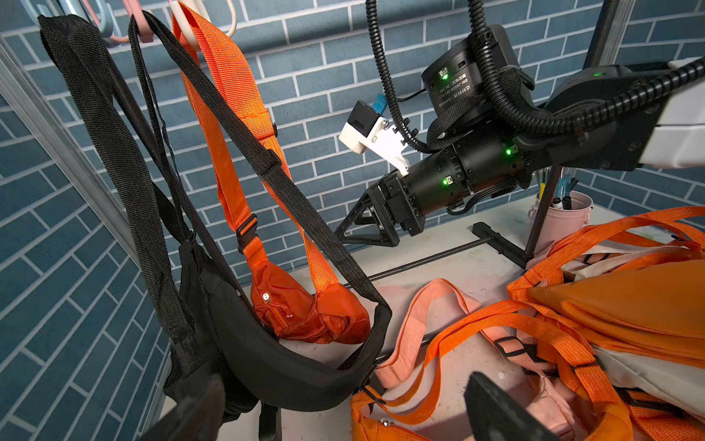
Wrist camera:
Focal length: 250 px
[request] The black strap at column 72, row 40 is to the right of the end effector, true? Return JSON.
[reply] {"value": false}
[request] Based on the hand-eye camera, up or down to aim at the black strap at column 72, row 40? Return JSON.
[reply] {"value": "up"}
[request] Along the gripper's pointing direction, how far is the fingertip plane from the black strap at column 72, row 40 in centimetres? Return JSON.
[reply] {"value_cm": 16.6}
